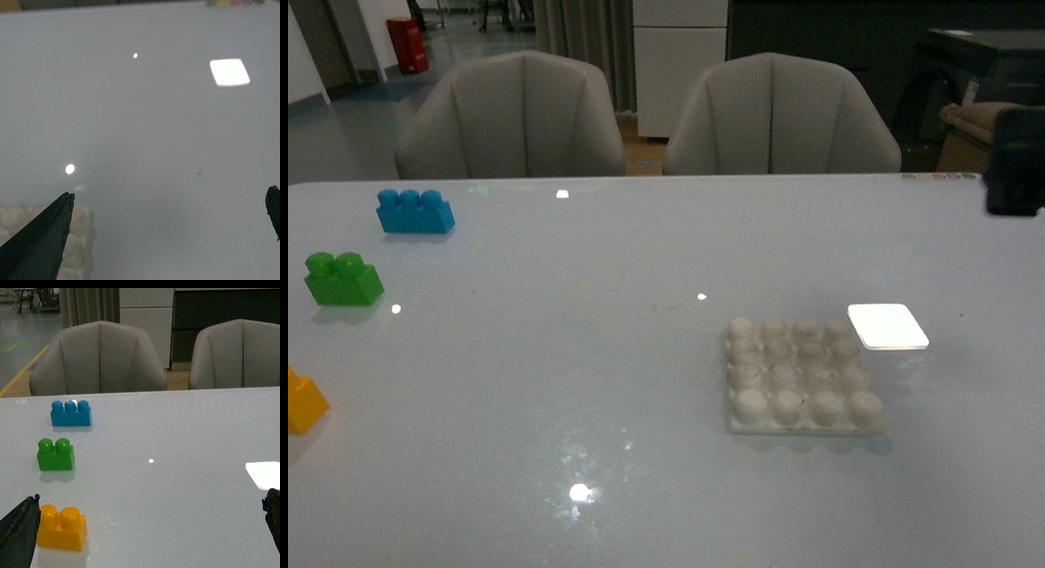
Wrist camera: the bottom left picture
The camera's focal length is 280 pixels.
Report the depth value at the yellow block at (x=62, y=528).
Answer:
About 14.0 in from the camera.
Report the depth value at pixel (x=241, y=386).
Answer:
About 42.8 in from the camera.
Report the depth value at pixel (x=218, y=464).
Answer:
About 21.8 in from the camera.
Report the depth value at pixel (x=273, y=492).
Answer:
About 3.9 in from the camera.
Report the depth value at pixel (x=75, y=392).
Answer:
About 42.3 in from the camera.
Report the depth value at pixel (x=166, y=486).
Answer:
About 19.6 in from the camera.
